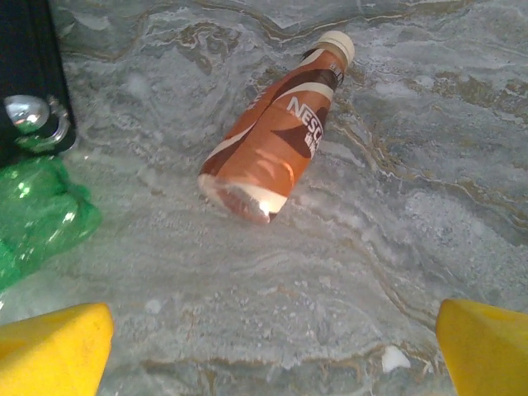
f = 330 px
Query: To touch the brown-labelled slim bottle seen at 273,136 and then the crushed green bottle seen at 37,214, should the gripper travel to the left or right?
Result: left
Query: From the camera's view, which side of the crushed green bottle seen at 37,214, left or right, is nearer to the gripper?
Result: right
